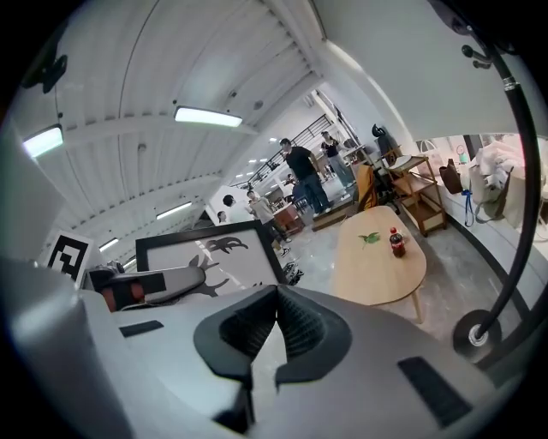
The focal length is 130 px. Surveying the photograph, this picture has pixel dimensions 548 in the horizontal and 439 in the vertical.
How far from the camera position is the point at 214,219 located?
489.3cm

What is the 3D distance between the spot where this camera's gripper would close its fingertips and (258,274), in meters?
0.099

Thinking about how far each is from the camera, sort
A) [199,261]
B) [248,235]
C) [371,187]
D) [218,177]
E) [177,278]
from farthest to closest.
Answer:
[218,177] → [371,187] → [248,235] → [199,261] → [177,278]

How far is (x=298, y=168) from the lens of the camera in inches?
104.45

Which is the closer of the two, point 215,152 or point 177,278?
point 177,278

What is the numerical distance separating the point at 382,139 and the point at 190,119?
2.603m

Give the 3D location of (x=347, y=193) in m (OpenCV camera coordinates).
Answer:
(1.685, -0.665, 2.859)

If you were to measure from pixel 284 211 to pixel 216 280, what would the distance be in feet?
10.360

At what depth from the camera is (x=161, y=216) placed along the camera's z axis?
9.791 feet

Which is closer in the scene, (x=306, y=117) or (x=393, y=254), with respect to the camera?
(x=393, y=254)

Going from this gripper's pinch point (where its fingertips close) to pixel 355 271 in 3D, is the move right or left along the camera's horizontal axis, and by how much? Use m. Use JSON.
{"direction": "right", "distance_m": 0.443}

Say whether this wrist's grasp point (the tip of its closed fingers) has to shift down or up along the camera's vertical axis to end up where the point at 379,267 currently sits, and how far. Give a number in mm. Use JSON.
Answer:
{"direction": "down", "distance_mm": 182}

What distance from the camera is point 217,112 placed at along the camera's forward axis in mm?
1487

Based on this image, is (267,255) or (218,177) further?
(218,177)

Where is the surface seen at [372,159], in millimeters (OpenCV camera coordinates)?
(2021, -1290, 2220)

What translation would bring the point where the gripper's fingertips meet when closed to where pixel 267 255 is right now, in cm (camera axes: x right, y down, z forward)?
(-0.9, 0.7, 11.2)

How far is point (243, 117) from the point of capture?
2.322 m

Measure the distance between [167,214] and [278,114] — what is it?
160.34 inches

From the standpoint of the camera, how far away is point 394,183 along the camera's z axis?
46.58 inches

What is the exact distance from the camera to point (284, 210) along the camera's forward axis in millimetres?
3277

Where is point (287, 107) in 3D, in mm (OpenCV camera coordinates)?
(228, -2544, 2357)

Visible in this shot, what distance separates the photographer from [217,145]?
269.3 centimetres

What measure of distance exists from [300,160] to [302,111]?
622.2 centimetres

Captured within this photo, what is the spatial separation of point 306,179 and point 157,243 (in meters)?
2.888

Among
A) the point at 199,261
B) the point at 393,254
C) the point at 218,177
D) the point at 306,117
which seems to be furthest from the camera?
the point at 306,117

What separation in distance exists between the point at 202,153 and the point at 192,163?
1.139 ft

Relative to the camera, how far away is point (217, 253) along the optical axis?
0.182 metres
